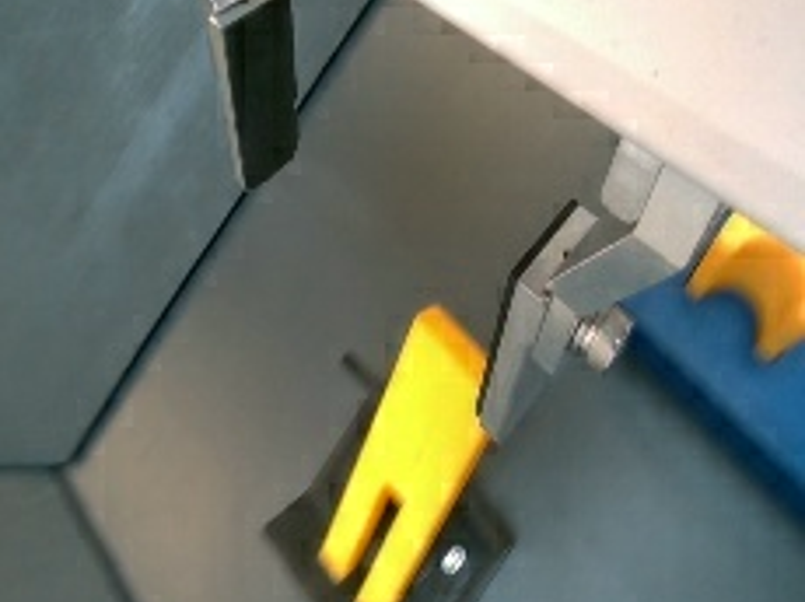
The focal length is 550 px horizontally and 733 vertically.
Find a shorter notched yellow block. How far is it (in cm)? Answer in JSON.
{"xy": [425, 442], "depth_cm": 28.0}
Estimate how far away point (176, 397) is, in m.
0.44
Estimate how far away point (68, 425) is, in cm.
44.7
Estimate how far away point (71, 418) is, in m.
0.45
